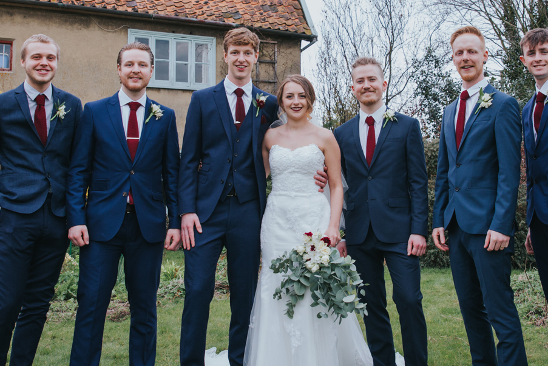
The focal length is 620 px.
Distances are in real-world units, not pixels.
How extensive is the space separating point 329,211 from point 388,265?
0.53 m

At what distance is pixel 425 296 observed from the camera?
7.61 m

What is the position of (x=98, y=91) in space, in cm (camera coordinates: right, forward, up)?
(-354, 1259, 187)

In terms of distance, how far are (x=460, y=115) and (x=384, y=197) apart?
29.0 inches

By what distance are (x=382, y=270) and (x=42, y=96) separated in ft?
8.16

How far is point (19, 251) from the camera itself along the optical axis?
3754 millimetres

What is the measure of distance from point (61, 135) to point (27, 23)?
925 centimetres

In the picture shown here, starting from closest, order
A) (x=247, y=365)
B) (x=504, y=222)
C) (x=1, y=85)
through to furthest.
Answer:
1. (x=504, y=222)
2. (x=247, y=365)
3. (x=1, y=85)

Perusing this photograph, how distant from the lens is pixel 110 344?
18.6ft

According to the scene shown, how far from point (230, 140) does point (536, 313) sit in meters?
4.21

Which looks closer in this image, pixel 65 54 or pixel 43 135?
pixel 43 135

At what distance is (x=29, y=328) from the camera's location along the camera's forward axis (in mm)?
4018

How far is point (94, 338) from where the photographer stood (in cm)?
399

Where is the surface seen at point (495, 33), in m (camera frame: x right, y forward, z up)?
(5.91, 15.88, 3.98)

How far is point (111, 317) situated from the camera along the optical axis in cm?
654

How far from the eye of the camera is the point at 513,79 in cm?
1414

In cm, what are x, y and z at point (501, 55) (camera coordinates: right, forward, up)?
(598, 1568, 333)

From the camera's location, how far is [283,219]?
4.18 metres

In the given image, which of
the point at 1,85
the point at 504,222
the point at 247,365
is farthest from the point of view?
the point at 1,85

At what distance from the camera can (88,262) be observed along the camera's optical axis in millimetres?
3959

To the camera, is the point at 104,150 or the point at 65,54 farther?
the point at 65,54

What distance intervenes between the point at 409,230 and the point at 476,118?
849mm

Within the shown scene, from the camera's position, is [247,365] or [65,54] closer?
[247,365]
